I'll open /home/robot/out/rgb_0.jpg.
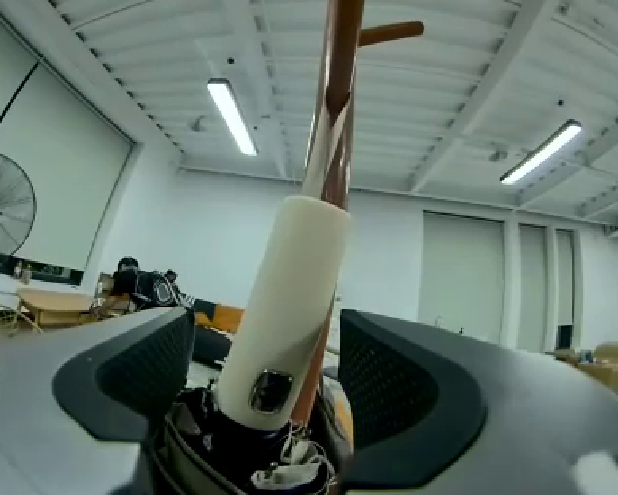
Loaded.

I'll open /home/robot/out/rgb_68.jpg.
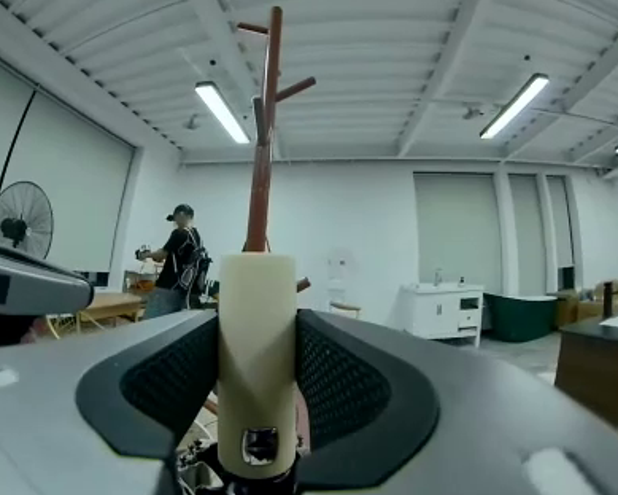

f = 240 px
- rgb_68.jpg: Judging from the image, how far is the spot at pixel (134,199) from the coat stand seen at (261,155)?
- 3.39 metres
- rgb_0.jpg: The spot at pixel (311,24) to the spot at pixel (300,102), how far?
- 0.85 metres
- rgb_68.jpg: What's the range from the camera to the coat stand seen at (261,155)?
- 0.39 metres
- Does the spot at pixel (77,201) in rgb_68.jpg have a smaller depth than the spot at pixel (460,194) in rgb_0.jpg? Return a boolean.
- true
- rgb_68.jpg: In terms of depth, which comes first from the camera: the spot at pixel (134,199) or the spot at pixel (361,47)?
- the spot at pixel (361,47)
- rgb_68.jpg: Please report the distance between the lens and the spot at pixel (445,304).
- 2.96 metres
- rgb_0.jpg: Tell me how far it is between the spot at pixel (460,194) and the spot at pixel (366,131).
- 1.88 metres
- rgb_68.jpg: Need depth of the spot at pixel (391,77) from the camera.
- 1.98 metres
